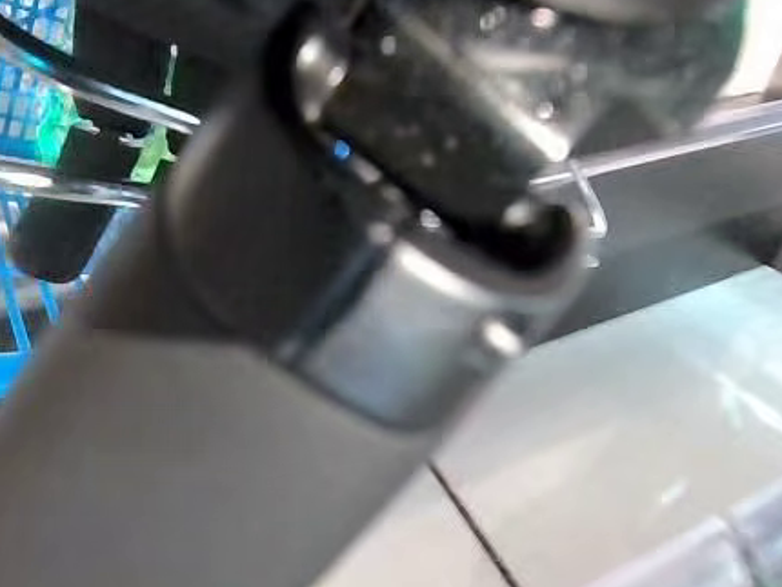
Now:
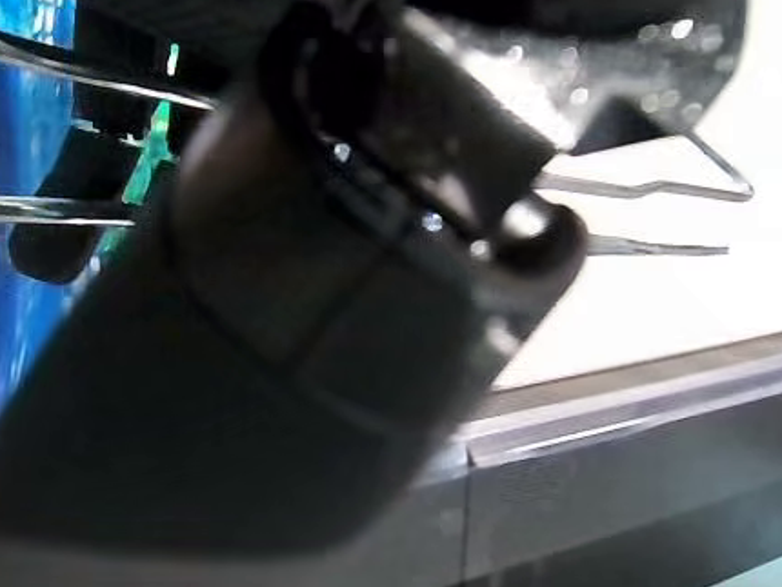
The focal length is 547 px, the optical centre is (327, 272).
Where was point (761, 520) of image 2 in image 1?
[661, 267]
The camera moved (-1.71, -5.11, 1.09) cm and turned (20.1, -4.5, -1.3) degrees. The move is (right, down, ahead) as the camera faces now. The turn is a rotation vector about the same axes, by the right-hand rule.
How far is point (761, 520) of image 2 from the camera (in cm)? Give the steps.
In image 1: (661, 267)
Lens distortion: small
With the camera's turn undone = (661, 267) rotated by (-20.1, 4.5, 1.3) degrees = (746, 481)
Shift in y = 481 - 520 = -39 px
Pixels from centre = 481 - 272 = 209 px
Depth = (focal length · move down - pixels from centre · move ahead) / shift = (547 · (-5.11) - 209 · 1.09) / (-39) = (-2795.17 - 227.81) / (-39) = -3022.98 / (-39) = 77.5 cm
